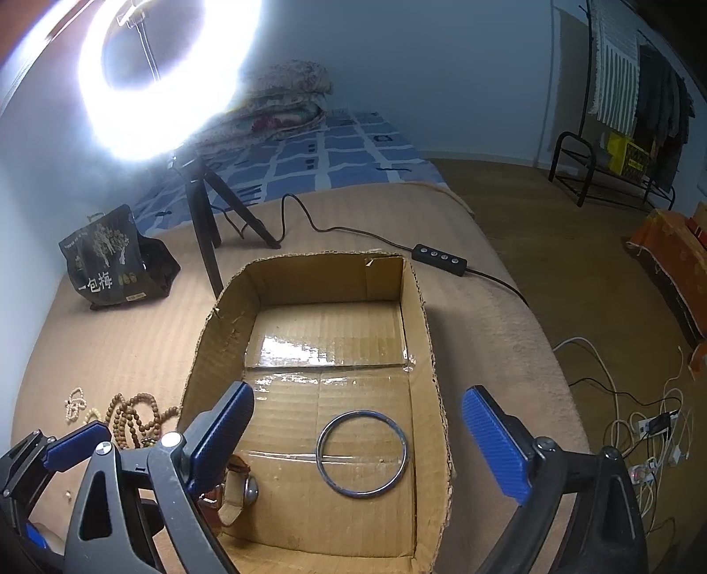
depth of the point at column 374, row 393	0.220 meters.
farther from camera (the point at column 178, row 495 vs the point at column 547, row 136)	The point at column 547, row 136.
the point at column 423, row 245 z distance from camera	0.334 meters.
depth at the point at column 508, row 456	0.067 meters.
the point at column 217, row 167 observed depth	0.744 meters.
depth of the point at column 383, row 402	0.214 meters.
